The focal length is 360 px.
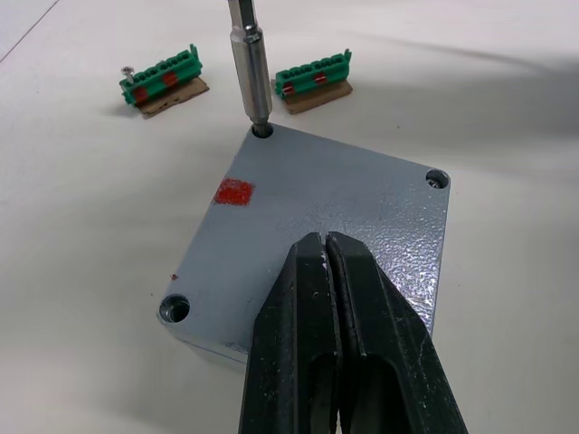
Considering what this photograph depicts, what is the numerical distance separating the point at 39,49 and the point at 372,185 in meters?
0.225

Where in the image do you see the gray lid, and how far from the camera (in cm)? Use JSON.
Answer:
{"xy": [317, 195], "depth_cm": 10.8}

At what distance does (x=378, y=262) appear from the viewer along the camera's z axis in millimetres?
97

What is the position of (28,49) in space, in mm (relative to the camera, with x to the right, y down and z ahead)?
(-159, -101, 213)

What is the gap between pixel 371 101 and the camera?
20.3cm

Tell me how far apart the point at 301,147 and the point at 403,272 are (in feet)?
0.166

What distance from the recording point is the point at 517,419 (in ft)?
0.383

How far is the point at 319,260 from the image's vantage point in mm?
85

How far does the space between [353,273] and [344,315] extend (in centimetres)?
1.3

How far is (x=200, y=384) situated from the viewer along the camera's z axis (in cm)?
12.0

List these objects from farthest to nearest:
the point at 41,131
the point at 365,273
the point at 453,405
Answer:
1. the point at 41,131
2. the point at 365,273
3. the point at 453,405

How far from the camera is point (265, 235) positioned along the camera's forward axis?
10.0 cm

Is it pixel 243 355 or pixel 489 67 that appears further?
pixel 489 67

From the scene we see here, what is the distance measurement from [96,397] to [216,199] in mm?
80

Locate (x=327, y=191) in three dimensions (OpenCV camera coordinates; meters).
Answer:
(0.011, -0.008, 0.109)

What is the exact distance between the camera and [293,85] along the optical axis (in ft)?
0.620

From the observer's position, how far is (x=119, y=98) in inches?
7.70

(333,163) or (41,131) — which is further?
(41,131)
